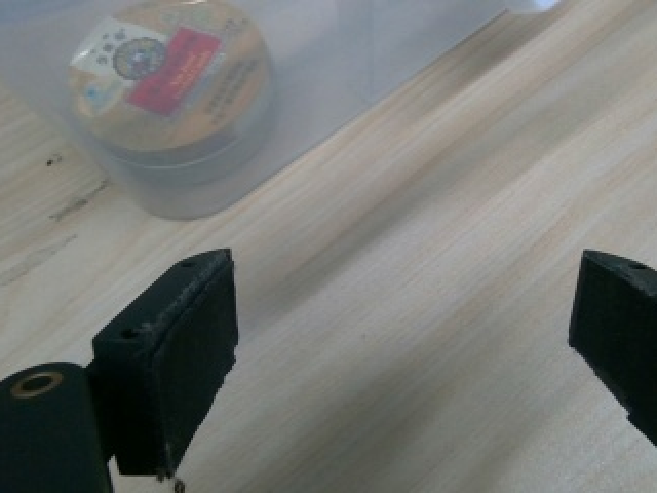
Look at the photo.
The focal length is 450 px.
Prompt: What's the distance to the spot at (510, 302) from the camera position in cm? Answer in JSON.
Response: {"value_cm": 14.4}

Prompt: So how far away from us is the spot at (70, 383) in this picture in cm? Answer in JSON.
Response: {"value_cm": 6.4}

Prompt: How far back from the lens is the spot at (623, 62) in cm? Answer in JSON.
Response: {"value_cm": 17.5}

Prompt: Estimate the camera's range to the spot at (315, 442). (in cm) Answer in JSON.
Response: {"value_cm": 13.4}

